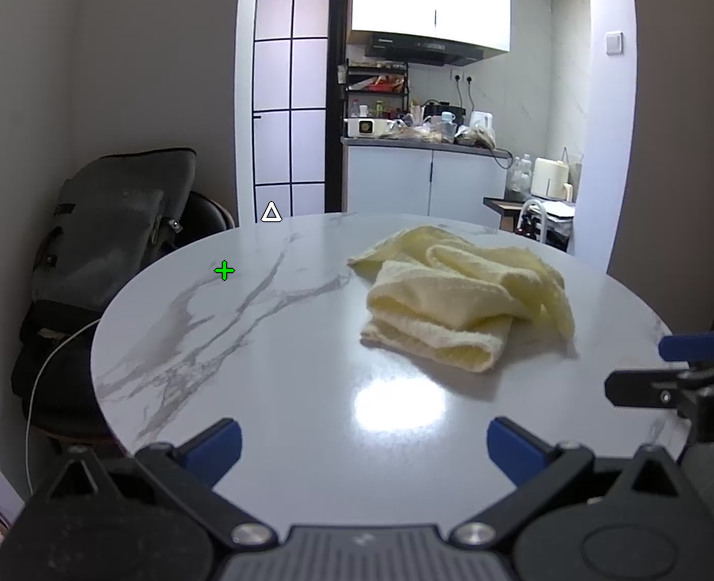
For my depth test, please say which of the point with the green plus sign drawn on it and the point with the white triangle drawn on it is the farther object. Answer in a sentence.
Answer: Between the point with the green plus sign drawn on it and the point with the white triangle drawn on it, the one lying at greater depth is the point with the white triangle drawn on it.
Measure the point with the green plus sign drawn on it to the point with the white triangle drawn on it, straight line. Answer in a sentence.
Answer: The point with the white triangle drawn on it lies at a distance from the point with the green plus sign drawn on it of about 243.2 centimeters.
